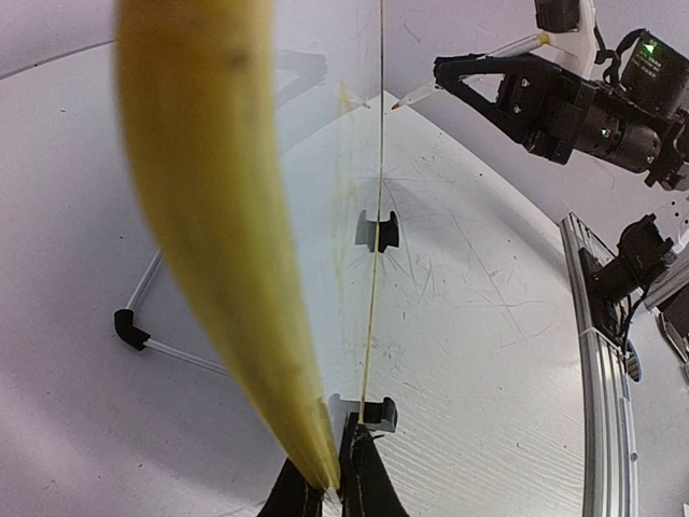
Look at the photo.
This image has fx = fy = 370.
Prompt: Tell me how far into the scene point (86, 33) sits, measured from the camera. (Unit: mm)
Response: around 335 mm

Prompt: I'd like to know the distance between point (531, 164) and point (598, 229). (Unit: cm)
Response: around 20.4 cm

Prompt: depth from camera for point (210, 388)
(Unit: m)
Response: around 0.184 m

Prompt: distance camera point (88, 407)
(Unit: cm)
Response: around 14.5 cm

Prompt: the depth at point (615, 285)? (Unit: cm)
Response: around 44.4 cm

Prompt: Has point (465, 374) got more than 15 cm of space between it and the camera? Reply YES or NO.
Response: YES

